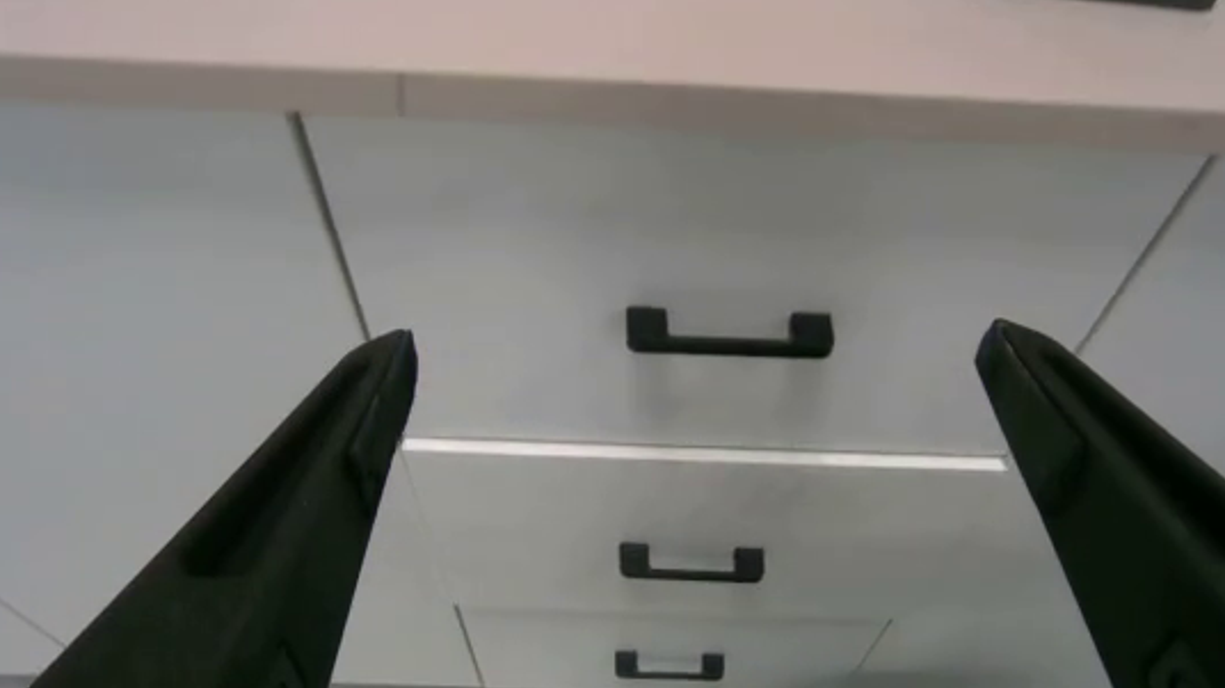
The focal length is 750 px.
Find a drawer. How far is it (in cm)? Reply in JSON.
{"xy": [526, 227], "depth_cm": 32.7}
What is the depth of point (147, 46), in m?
0.265
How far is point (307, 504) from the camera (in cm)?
9.0
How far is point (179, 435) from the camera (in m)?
0.453
